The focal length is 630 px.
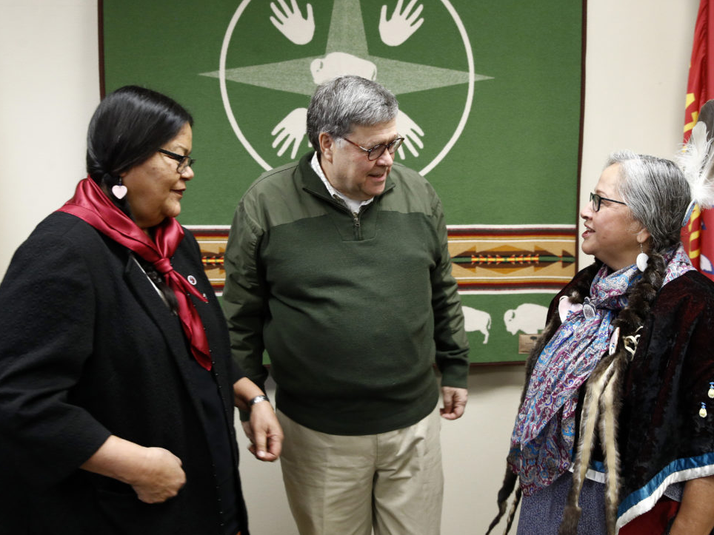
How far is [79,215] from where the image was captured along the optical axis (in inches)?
43.0

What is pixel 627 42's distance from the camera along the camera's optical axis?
7.89ft

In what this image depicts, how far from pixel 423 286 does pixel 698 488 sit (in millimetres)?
816

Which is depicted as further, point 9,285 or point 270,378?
point 270,378

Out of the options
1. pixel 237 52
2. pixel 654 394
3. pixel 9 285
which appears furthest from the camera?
pixel 237 52

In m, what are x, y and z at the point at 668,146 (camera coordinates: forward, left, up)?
(2.48, -1.23, 0.48)

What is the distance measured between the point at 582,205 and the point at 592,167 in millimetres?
157

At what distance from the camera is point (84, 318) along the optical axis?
3.40 feet

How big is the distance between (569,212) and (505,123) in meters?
0.42

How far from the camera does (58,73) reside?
7.17 ft

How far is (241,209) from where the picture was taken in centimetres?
176

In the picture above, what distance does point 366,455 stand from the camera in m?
1.77

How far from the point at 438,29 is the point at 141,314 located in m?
1.61

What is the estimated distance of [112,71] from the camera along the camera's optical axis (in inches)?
84.0

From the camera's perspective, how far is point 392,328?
1.70 m

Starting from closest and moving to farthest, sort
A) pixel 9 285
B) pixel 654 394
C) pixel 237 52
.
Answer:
pixel 9 285, pixel 654 394, pixel 237 52

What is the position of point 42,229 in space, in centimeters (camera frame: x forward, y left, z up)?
(105, 53, 6)

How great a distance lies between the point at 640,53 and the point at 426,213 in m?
1.24

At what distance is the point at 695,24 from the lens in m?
2.39

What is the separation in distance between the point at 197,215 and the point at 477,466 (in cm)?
150

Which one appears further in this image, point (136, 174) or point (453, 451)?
point (453, 451)

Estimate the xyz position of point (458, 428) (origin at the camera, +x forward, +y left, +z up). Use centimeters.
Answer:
(255, -41, -65)

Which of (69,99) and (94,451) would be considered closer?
(94,451)
